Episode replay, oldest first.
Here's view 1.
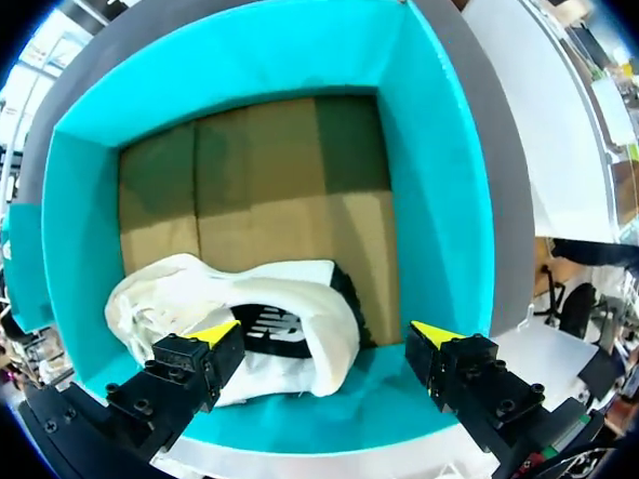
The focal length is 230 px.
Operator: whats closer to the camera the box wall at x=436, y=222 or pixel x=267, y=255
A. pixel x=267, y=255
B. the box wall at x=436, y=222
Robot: B
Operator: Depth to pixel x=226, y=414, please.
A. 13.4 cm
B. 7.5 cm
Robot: A
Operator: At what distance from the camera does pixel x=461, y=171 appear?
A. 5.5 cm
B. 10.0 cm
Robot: B
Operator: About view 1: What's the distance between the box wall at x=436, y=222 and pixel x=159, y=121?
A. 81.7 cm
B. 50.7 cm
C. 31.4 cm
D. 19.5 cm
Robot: C
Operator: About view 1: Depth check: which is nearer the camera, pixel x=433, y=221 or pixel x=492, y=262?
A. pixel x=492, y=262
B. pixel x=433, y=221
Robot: A
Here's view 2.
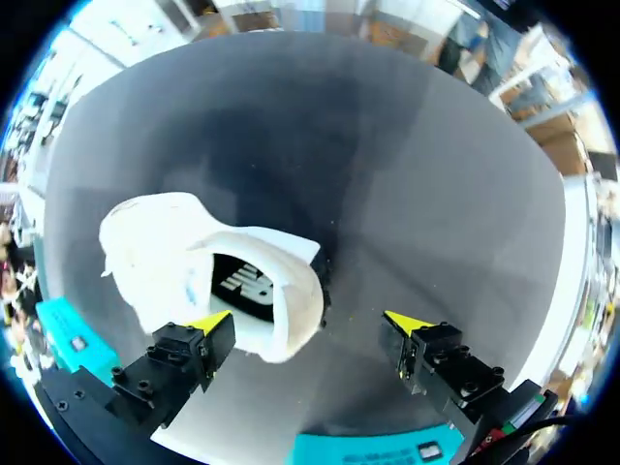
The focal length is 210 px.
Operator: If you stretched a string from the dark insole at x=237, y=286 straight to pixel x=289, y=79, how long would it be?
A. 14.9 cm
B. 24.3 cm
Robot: B
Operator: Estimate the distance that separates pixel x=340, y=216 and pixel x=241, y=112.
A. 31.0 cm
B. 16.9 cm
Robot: B
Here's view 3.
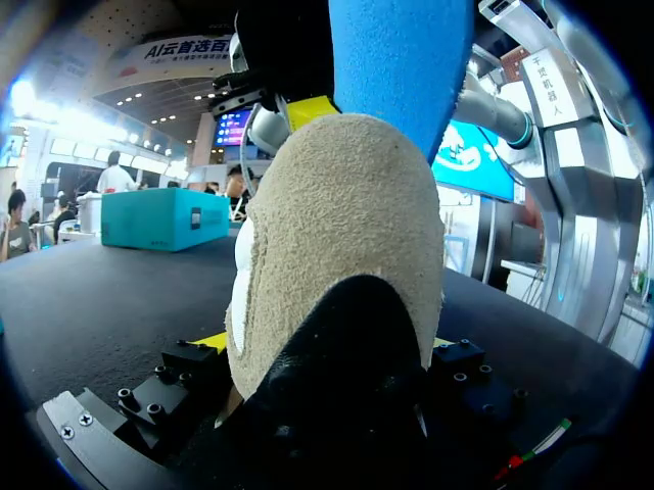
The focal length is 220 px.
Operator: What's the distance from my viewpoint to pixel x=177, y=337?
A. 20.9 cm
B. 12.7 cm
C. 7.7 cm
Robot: B
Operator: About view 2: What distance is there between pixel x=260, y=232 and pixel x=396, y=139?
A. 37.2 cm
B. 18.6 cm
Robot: B
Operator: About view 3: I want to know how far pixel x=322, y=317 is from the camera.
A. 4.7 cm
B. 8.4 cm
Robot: A
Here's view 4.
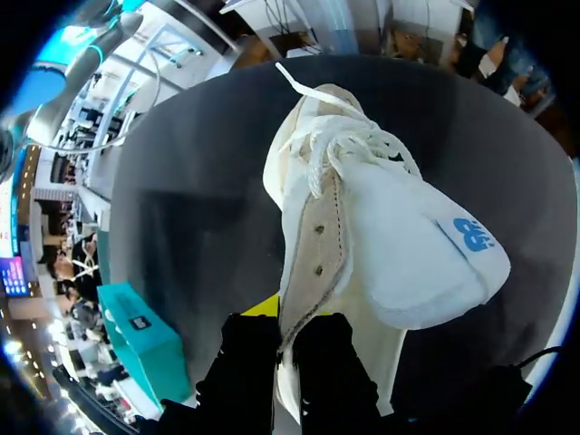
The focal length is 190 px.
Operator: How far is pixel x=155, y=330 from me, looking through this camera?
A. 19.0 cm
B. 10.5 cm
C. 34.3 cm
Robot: C
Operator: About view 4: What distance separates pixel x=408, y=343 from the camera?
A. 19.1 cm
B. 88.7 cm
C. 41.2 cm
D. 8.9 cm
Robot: A
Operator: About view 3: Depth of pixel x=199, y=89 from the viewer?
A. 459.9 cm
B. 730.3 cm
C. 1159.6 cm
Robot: A
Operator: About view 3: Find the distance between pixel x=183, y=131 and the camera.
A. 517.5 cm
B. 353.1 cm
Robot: A
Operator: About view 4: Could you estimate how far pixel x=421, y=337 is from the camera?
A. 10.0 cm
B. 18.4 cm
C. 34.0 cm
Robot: B
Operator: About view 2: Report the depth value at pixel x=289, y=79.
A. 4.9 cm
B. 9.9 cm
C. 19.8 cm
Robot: C
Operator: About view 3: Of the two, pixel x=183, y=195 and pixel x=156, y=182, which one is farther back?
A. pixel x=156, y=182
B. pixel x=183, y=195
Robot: A
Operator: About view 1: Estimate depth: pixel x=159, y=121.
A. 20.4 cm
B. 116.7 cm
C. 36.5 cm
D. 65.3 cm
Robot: A
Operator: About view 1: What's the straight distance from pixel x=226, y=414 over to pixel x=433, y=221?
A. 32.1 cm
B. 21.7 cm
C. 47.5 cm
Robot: B
